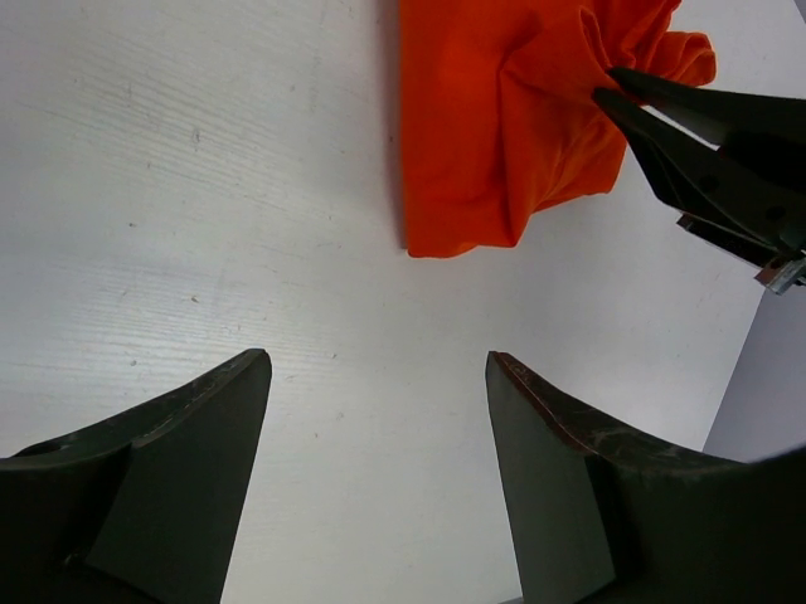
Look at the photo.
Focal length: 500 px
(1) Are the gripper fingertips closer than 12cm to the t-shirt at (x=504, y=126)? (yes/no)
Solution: No.
